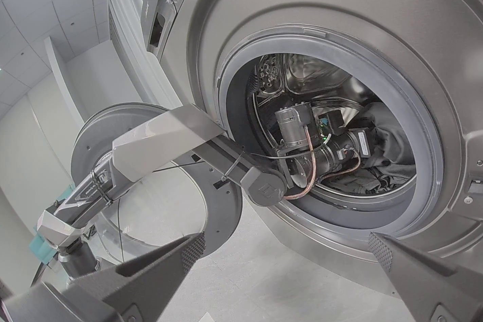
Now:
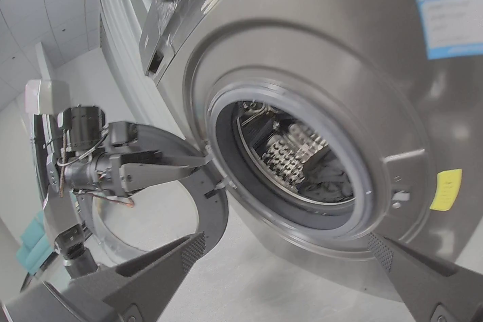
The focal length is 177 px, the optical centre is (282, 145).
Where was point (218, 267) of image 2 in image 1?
[229, 261]
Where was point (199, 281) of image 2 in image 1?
[210, 275]
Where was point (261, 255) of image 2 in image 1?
[276, 249]
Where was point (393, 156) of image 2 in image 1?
[478, 131]
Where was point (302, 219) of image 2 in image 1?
[327, 214]
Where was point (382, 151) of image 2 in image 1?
[466, 123]
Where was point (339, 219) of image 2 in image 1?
[378, 216]
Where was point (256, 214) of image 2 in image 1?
[273, 207]
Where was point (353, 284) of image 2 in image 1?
[379, 285]
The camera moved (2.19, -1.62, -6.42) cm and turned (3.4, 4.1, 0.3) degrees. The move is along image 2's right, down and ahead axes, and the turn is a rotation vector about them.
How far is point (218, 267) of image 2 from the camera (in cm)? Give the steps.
Same point in image 1: (229, 261)
Lens distortion: too large to triangulate
Estimated depth ≈ 68.8 cm
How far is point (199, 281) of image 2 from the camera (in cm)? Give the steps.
Same point in image 1: (210, 275)
Lens distortion: too large to triangulate
Estimated depth ≈ 63.6 cm
